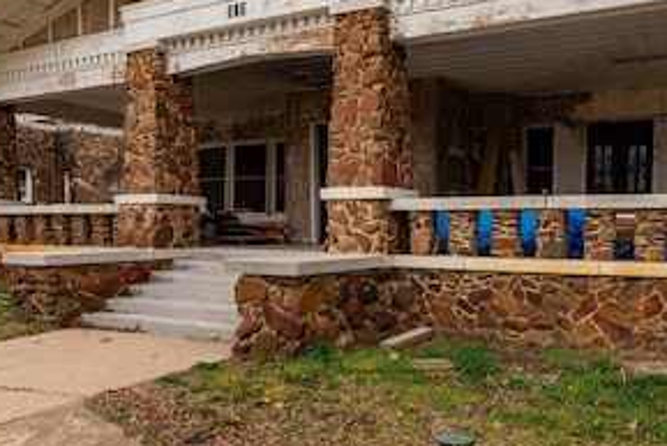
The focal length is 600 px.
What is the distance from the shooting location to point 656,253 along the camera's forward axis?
4919 mm

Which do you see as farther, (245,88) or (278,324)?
(245,88)

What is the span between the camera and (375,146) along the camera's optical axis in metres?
6.61

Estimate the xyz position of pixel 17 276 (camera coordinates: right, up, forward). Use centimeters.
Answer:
(-366, -67, 808)

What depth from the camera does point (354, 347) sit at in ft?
19.4

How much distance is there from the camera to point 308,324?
5.69m

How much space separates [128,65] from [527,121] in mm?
6236

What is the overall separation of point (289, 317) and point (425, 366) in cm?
139

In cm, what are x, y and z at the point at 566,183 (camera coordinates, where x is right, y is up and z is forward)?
(407, 68, 977)

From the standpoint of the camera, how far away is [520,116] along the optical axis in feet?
33.3

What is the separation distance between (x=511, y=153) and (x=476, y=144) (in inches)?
25.7

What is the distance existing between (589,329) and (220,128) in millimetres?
9527

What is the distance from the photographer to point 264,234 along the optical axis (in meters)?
11.7

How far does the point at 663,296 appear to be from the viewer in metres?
4.90

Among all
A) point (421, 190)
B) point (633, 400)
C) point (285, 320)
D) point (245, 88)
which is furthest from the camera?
point (245, 88)

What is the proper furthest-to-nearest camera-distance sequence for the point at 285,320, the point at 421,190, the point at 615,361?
the point at 421,190 → the point at 285,320 → the point at 615,361

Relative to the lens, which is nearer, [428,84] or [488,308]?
[488,308]

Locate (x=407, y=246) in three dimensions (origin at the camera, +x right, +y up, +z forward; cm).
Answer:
(89, -27, 673)

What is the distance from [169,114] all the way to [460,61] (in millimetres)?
4085

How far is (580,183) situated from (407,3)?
16.1 ft

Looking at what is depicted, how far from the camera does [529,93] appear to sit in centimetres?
997

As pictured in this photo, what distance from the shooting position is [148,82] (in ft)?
29.3
